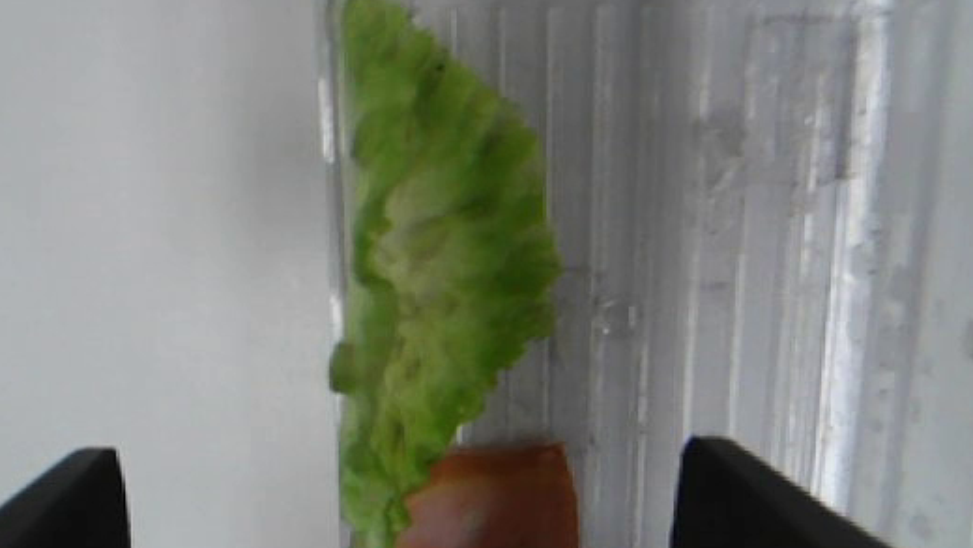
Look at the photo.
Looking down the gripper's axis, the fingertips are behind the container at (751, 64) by 0.11m.
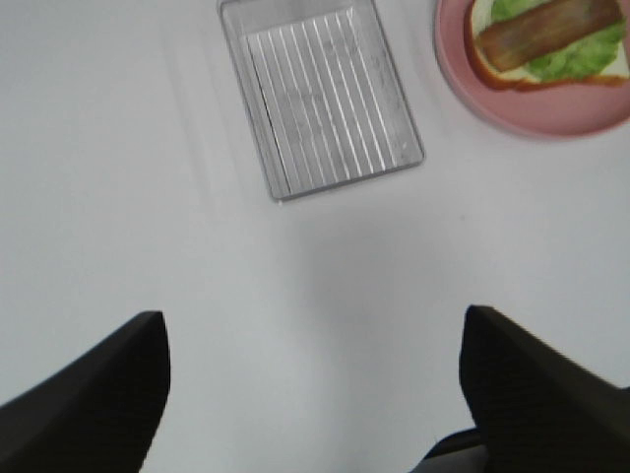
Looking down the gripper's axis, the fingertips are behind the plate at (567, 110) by 0.34m.
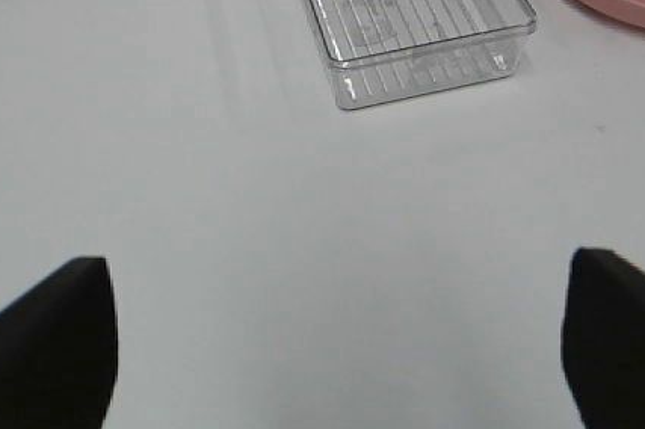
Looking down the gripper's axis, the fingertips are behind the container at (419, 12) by 0.42m.
